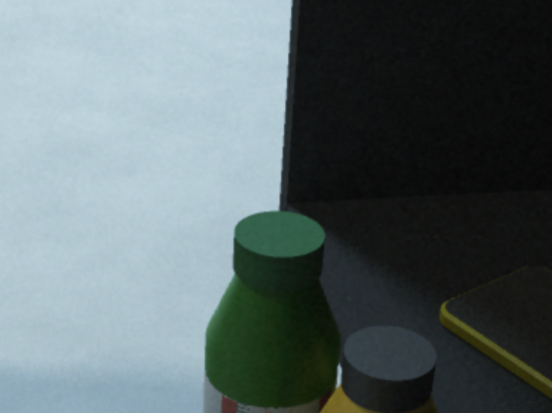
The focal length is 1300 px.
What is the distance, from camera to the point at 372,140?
67.8cm

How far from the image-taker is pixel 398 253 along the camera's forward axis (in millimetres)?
647

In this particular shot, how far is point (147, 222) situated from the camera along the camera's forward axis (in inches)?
27.36

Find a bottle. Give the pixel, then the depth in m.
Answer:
(265,380), 0.428 m

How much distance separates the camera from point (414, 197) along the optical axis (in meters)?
0.699

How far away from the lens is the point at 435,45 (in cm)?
65.8

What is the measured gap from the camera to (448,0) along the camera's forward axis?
2.122 feet

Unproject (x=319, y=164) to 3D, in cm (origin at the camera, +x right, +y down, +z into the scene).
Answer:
(2.3, -2.2, 67.9)

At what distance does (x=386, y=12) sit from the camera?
64.3cm

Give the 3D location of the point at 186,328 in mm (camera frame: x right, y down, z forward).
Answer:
(-42, 57, 610)

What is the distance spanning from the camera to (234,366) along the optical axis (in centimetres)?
43.0
